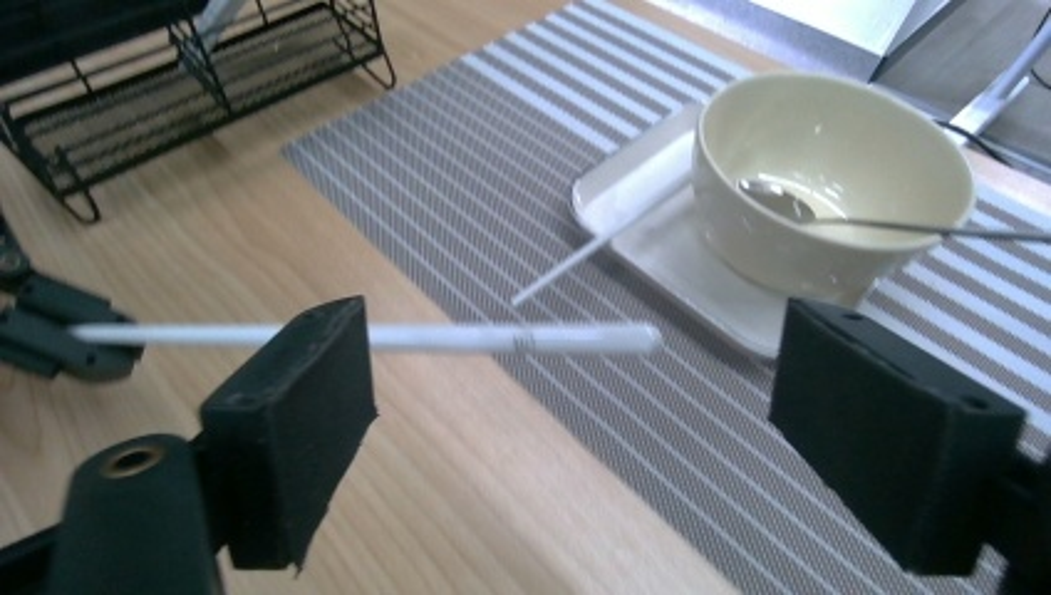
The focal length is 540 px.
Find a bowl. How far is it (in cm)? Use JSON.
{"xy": [811, 132], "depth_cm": 28.8}
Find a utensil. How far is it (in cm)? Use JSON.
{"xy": [787, 202], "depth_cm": 28.8}
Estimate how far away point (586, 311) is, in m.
0.272
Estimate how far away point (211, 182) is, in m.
0.323
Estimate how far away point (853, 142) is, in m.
0.280
